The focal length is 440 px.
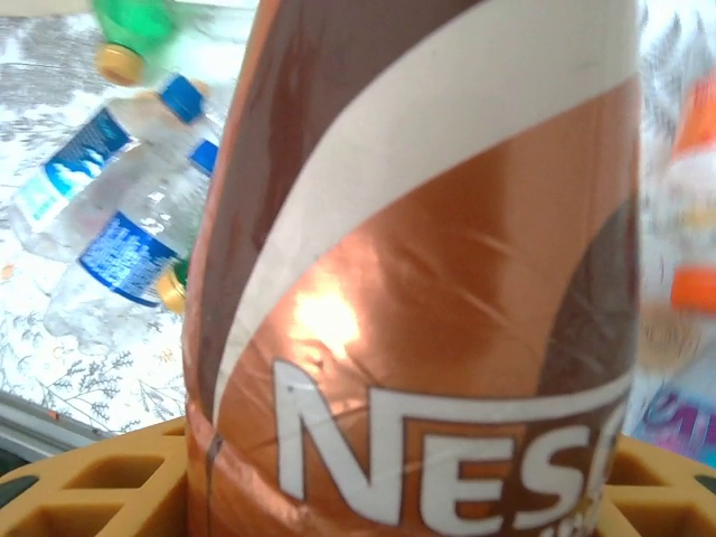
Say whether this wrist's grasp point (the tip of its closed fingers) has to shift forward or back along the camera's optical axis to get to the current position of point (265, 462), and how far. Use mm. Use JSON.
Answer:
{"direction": "back", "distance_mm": 42}

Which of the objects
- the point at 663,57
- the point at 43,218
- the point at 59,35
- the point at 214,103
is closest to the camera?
the point at 663,57

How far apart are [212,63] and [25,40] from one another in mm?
223

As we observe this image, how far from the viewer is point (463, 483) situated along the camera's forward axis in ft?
0.16

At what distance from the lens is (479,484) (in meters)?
0.05

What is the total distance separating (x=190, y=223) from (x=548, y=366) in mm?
279

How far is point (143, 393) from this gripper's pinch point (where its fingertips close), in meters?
0.27

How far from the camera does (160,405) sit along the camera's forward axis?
11.86 inches

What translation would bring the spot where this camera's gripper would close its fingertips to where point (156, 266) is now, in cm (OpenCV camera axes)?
(-12.8, -3.5, 18.2)

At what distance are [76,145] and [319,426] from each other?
0.33 meters

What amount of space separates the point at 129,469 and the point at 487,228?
0.219 feet

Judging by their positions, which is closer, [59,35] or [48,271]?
[48,271]

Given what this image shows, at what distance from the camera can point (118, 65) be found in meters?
0.33

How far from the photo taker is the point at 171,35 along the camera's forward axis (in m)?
0.36

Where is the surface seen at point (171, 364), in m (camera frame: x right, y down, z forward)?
(-0.131, 0.067, 0.306)

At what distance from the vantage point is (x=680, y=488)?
0.06 m

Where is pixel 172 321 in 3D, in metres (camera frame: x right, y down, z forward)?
(-0.133, 0.039, 0.314)

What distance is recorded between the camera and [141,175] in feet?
1.04

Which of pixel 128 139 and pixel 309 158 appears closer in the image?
pixel 309 158

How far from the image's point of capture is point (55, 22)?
422mm

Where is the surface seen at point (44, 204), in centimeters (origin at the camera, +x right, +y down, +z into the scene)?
(-21.2, -4.3, 29.4)

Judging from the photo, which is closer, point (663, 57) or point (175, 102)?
point (663, 57)

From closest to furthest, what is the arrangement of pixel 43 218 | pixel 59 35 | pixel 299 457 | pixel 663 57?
1. pixel 299 457
2. pixel 663 57
3. pixel 43 218
4. pixel 59 35

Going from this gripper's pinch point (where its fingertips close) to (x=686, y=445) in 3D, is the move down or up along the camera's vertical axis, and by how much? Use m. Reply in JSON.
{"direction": "down", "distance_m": 0.041}

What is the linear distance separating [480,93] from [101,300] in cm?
28.6

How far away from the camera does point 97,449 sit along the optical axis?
72 millimetres

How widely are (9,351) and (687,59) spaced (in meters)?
0.52
